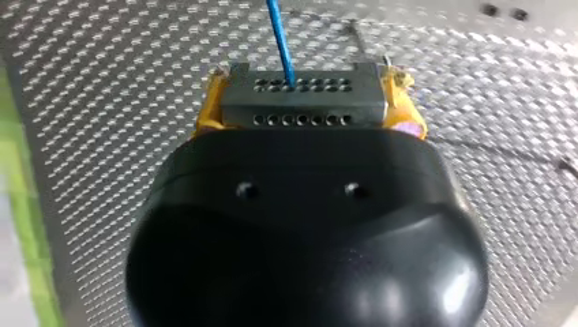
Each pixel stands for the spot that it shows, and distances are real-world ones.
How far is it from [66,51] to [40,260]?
1.164 feet

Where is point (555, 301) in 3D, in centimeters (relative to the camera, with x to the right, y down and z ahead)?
(40.6, 20.4, 62.0)

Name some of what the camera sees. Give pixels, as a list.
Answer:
- connector [304,108]

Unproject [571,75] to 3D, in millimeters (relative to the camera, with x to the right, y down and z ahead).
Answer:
(298, -97, 429)

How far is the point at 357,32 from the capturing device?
41.0 cm

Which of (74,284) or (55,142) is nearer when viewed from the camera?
(55,142)

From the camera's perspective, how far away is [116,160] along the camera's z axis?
513 millimetres

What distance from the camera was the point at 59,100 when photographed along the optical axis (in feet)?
1.54

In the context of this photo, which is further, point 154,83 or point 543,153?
point 543,153

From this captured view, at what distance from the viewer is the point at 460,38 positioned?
1.357 ft

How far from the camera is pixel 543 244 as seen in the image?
1.833 feet

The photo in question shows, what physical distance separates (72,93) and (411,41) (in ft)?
1.23

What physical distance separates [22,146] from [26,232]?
0.15m

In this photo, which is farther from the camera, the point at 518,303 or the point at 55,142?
the point at 518,303

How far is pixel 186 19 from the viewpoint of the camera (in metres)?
0.41

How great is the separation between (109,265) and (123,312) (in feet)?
0.38

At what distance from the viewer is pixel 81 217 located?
0.57 m

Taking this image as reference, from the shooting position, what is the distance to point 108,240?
594 mm
